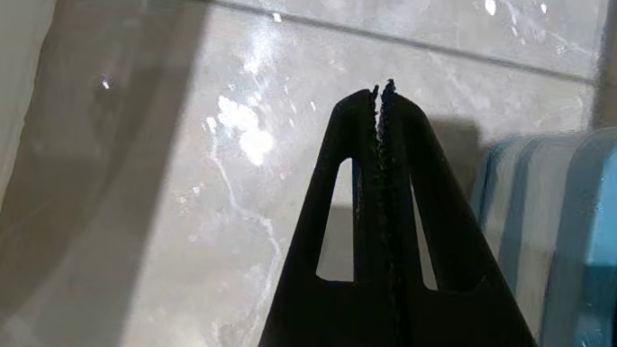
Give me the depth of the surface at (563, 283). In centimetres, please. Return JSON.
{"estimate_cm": 15.8}
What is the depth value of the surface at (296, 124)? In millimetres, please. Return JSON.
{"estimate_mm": 319}
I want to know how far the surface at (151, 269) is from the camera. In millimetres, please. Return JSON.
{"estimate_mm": 317}
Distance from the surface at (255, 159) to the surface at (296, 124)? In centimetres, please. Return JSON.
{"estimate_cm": 2.9}
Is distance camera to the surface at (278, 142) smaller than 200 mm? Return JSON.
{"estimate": false}
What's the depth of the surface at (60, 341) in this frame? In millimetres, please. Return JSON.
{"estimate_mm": 319}
